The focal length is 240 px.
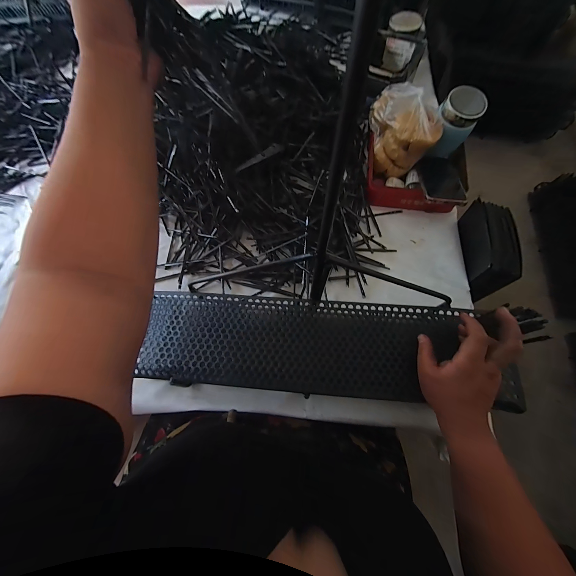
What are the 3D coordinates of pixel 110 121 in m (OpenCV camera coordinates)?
(-0.176, -0.165, 0.240)

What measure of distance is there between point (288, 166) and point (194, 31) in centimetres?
27.1

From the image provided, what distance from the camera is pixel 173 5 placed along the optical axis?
254mm

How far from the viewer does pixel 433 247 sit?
505 millimetres

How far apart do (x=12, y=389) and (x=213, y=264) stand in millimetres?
380

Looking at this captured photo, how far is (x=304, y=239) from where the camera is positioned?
48.3 cm

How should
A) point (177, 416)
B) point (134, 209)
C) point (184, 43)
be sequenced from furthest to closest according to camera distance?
point (177, 416) > point (184, 43) > point (134, 209)

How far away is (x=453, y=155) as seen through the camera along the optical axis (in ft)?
1.756

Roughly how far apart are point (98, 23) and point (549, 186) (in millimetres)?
1497

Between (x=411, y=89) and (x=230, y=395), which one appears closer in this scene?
(x=230, y=395)

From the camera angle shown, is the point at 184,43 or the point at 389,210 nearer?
the point at 184,43

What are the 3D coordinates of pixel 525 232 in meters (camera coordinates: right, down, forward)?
(1.008, -0.238, 1.030)

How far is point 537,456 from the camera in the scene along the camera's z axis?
2.759 feet

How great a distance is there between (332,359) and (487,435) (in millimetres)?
204

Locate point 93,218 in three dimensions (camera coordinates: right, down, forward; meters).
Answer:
(-0.178, -0.063, 0.221)

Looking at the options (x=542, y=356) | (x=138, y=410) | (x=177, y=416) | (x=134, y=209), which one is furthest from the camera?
(x=542, y=356)

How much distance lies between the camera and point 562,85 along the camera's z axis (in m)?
1.027

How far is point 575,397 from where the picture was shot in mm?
846

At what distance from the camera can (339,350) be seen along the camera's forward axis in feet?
1.217

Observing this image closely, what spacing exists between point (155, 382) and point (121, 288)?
0.295 metres

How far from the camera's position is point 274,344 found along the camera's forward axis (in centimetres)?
37.7

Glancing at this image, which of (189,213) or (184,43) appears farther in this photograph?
(189,213)

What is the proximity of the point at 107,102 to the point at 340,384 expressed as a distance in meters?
0.427
